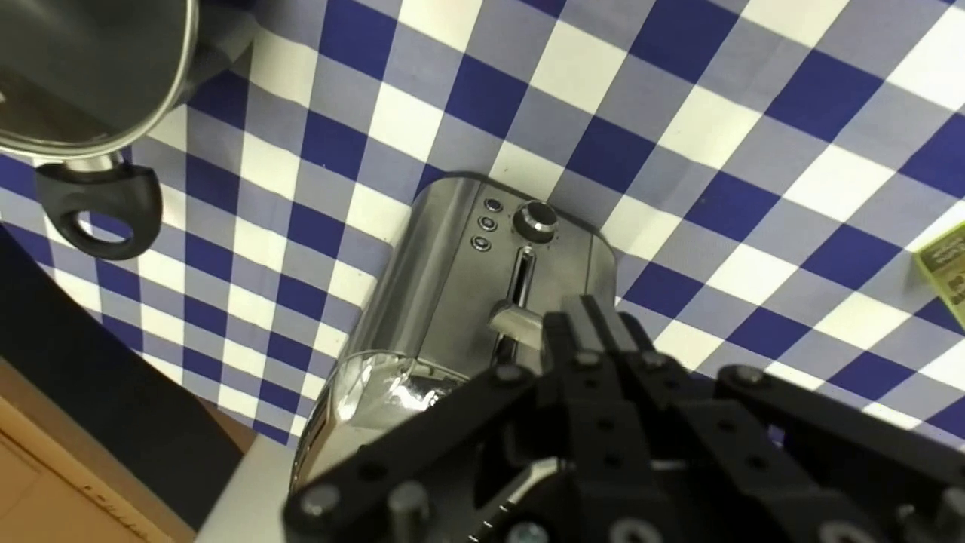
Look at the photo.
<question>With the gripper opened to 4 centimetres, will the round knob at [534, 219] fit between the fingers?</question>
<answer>Yes</answer>
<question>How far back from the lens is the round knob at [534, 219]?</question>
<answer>Approx. 340 millimetres</answer>
